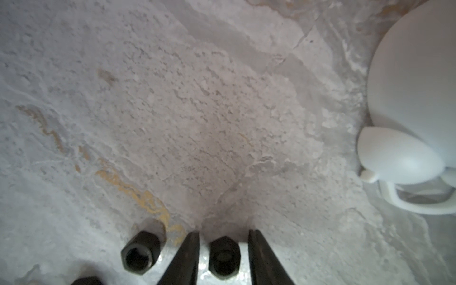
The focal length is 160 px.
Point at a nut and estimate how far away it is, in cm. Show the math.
Pixel: (140, 253)
Endpoints: (129, 241), (153, 265)
Apparent size = sqrt((153 - 129)**2 + (265 - 241)**2) = 34 px
Real size ~ 1.8 cm
Distance = focal length * real size / apparent size = 160 * 1.8 / 34 = 8.5 cm
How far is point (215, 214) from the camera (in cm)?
9.5
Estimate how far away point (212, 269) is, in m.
0.09
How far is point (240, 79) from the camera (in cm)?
9.0
